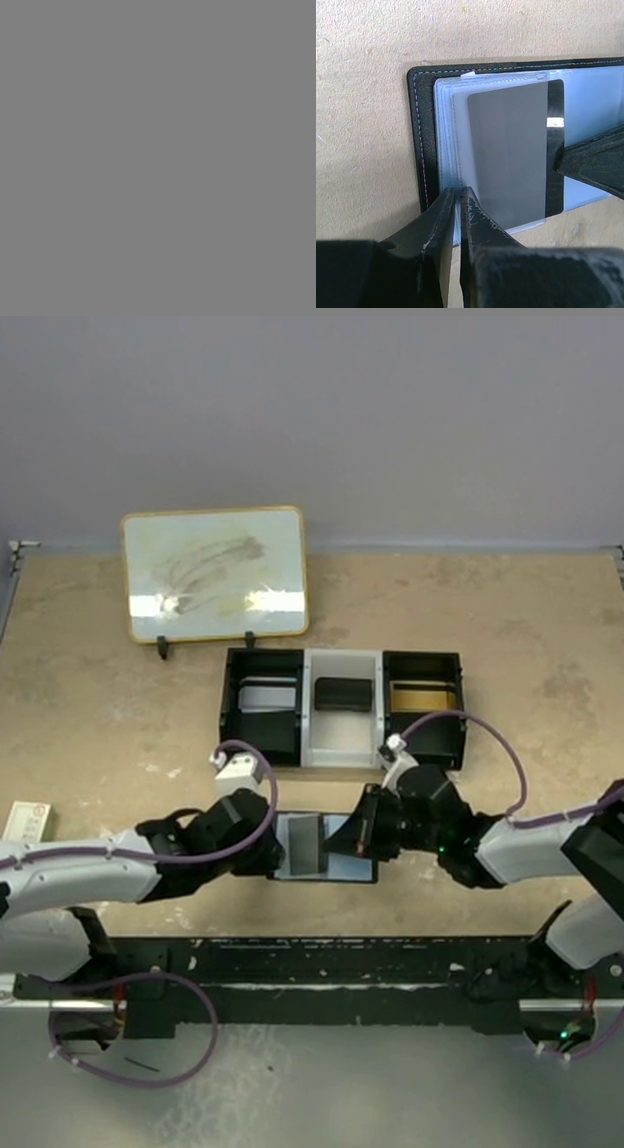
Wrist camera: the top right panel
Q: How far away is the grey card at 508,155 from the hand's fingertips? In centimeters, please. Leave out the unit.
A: 3.5
